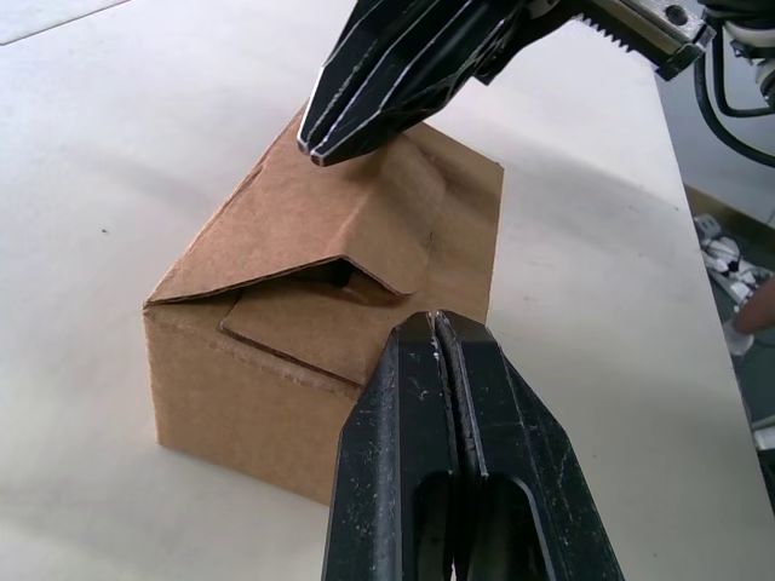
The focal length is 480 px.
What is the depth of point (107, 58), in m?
0.226
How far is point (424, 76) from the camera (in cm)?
11.2
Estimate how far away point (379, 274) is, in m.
0.101
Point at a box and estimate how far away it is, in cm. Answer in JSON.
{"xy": [273, 315], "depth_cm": 9.5}
